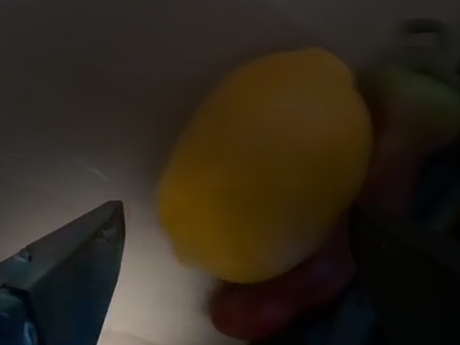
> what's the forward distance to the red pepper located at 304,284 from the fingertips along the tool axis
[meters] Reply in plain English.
About 0.008 m, forward only.
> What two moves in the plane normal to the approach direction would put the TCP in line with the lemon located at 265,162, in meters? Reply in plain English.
Shift it 0.003 m to the right and 0.020 m up.
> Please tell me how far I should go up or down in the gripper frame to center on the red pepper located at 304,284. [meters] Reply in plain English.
0.028 m down relative to the gripper axis.
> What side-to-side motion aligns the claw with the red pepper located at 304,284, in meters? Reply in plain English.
Just about 0.020 m to the right.
